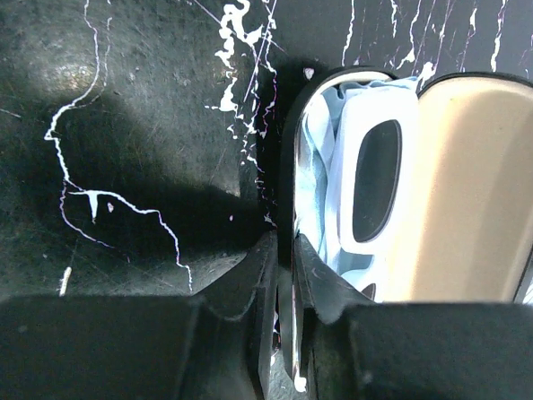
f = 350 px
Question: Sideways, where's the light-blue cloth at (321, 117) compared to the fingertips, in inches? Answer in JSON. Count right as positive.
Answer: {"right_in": 0.5}

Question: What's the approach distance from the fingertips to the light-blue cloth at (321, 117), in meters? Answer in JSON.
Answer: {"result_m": 0.014}

